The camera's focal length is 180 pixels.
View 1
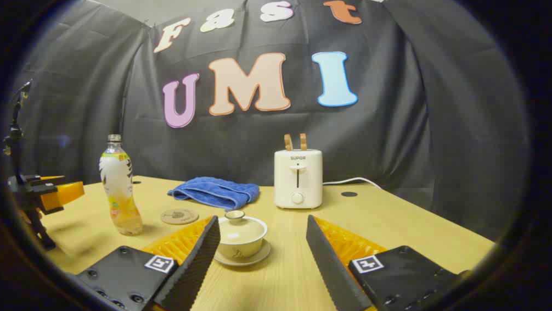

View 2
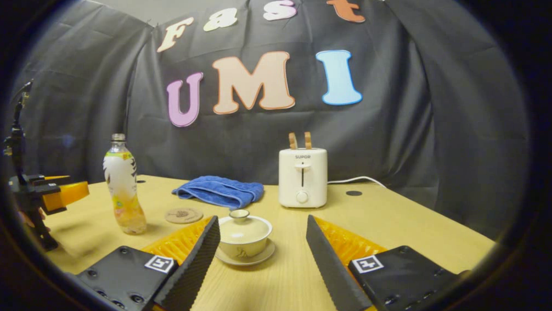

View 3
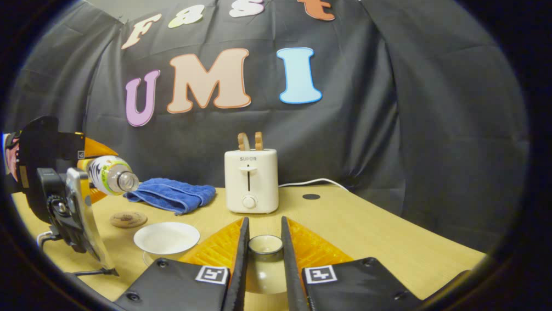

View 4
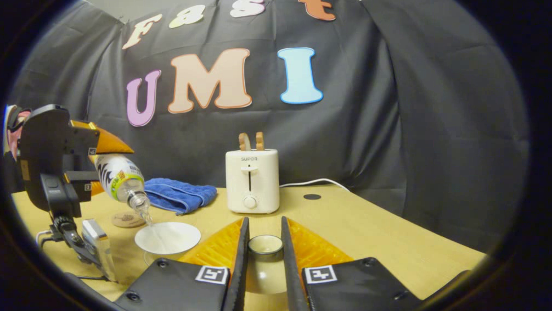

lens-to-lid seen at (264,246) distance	11.9 cm
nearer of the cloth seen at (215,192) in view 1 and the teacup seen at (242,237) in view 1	the teacup
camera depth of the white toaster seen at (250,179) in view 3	42.2 cm
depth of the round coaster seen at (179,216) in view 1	36.7 cm
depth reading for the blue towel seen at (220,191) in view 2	50.6 cm
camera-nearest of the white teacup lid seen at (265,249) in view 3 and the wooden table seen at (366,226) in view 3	the white teacup lid
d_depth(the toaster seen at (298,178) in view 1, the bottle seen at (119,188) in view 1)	24.0 cm
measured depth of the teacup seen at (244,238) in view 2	20.6 cm
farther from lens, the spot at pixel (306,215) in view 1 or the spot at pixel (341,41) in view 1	the spot at pixel (341,41) in view 1
